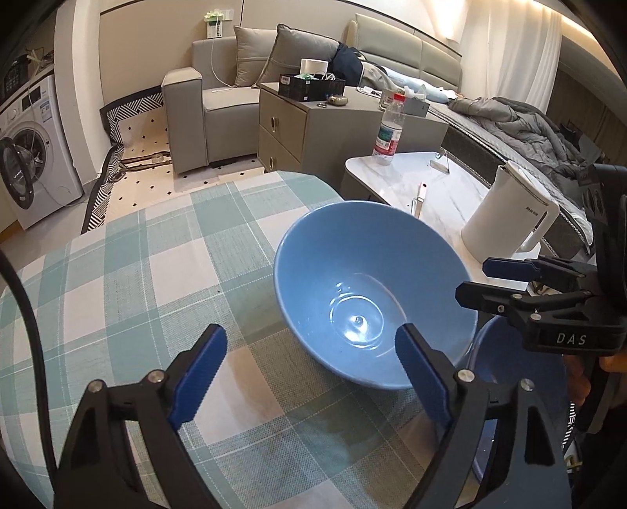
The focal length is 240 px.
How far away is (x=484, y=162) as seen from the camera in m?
1.020

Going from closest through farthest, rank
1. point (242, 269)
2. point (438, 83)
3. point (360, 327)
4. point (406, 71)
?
point (360, 327)
point (242, 269)
point (406, 71)
point (438, 83)

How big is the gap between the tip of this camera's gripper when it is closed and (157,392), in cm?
8.9

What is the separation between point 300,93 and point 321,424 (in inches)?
28.58

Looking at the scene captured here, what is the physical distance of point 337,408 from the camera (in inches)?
7.11

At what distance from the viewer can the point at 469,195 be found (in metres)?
0.661

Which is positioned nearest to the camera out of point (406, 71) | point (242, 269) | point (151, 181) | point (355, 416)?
point (355, 416)

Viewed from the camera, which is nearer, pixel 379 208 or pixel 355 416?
pixel 355 416

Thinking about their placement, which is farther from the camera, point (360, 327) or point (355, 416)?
point (360, 327)

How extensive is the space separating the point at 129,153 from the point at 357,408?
6.314 feet

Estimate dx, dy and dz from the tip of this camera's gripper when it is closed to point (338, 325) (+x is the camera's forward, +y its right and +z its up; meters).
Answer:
(0.090, 0.026, -0.027)

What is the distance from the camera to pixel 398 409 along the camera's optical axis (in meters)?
0.183

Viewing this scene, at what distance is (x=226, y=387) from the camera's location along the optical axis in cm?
17.9

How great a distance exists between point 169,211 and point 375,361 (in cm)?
32.7

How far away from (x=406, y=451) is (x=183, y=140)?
129.0cm

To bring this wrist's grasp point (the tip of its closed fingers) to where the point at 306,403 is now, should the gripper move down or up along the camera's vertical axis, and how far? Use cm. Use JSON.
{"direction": "down", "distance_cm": 8.9}

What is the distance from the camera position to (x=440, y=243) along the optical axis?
0.677ft

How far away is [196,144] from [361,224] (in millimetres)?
1118

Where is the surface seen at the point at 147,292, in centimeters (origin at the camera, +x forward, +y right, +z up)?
(22.0, -18.3, -3.6)

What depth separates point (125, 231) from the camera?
0.268 metres

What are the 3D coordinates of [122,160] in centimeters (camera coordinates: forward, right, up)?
(115.7, -129.4, 68.0)

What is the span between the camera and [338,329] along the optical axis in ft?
0.714

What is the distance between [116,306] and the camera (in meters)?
0.202

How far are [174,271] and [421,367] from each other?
259mm

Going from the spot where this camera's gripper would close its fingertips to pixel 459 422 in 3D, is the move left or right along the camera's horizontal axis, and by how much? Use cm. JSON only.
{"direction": "right", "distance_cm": 4.1}

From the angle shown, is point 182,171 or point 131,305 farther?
point 182,171

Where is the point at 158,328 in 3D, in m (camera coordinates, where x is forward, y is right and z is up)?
(0.200, -0.154, -0.069)
